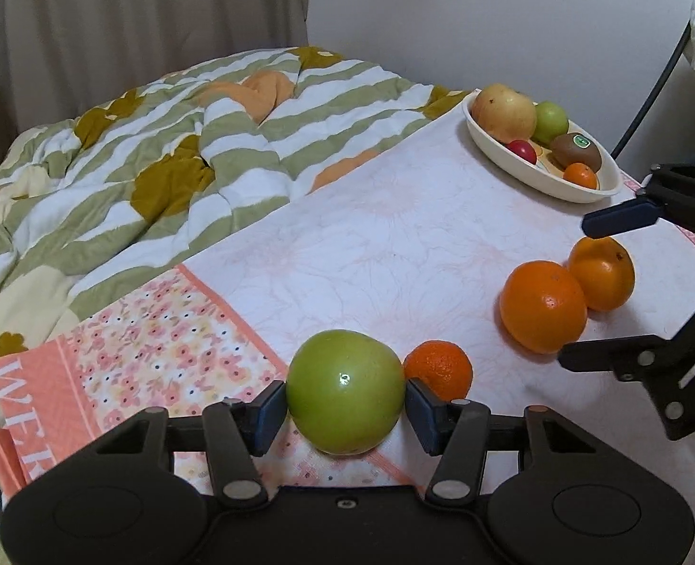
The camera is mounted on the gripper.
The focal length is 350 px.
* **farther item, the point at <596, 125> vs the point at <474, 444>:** the point at <596, 125>
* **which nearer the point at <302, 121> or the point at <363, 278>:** the point at <363, 278>
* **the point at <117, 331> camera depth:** 19.9 cm
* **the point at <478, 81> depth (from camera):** 86.6 cm
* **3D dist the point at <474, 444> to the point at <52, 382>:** 23.9 cm
